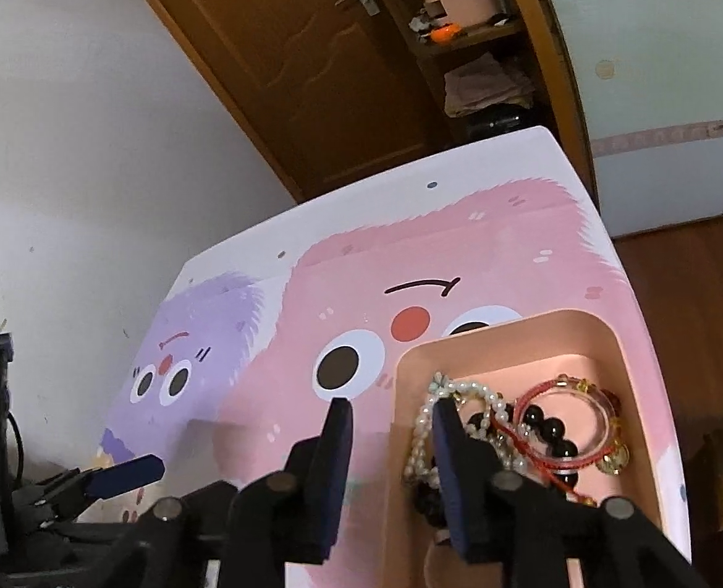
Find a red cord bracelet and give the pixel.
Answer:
(570, 423)

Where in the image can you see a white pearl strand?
(461, 385)

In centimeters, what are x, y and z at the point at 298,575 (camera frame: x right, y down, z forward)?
(-4.6, 18.7, 20.0)

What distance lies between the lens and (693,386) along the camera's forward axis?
62.5 centimetres

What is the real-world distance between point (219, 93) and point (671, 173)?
180.1 centimetres

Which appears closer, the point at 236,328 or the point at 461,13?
the point at 236,328

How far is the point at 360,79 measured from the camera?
140.7 cm

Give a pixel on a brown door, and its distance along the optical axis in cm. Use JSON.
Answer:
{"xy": [279, 39], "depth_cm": 130.3}

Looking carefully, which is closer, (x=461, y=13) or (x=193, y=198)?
(x=461, y=13)

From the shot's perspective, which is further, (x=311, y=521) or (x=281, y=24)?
(x=281, y=24)

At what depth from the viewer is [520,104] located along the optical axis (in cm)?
100.8

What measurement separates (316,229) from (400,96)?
4.038 ft

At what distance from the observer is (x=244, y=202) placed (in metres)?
1.60

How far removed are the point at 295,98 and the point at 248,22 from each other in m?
0.43

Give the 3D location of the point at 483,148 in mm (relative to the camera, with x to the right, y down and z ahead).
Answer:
(149, -183, 430)

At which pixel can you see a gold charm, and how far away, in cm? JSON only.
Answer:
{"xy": [616, 457], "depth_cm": 15.1}

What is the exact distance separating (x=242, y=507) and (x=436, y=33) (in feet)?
3.27

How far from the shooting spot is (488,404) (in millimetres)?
200

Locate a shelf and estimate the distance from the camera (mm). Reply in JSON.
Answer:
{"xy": [476, 38], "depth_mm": 721}

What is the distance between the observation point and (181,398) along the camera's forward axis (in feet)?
1.32

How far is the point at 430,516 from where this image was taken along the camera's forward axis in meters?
0.16

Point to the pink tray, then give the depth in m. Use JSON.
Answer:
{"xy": [601, 348], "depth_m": 0.183}

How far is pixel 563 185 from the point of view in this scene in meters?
0.32
